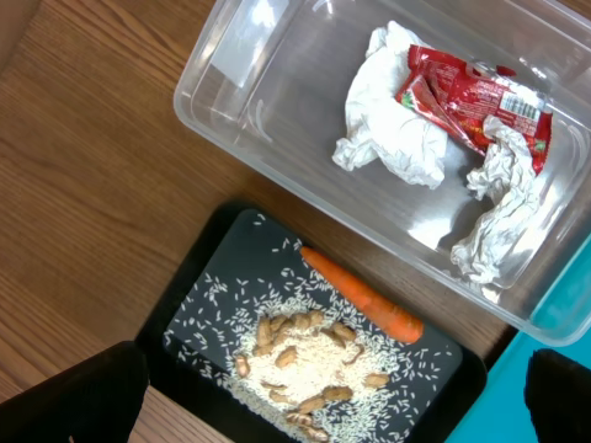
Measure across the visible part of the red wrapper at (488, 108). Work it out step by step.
True size ≈ 12.3 cm
Edges: (405, 81), (550, 129)
Size in pixels = √((550 − 405)² + (129 − 81)²) = 153 px
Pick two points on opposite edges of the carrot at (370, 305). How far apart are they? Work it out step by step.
True size ≈ 11.5 cm
Edges: (309, 264), (419, 338)
Size in pixels = √((419 − 309)² + (338 − 264)²) = 133 px
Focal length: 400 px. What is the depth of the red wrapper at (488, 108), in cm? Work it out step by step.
Depth = focal length × true size ÷ size in pixels = 400 × 12.3 ÷ 153 = 32.2 cm
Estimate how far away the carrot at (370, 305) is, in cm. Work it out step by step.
Depth = focal length × true size ÷ size in pixels = 400 × 11.5 ÷ 133 = 34.6 cm
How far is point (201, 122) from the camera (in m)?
0.276
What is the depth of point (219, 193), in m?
0.375
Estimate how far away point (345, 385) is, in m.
0.374
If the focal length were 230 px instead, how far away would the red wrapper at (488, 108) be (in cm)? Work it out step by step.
Depth = focal length × true size ÷ size in pixels = 230 × 12.3 ÷ 153 = 18.5 cm
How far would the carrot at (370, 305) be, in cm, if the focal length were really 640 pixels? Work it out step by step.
Depth = focal length × true size ÷ size in pixels = 640 × 11.5 ÷ 133 = 55.3 cm
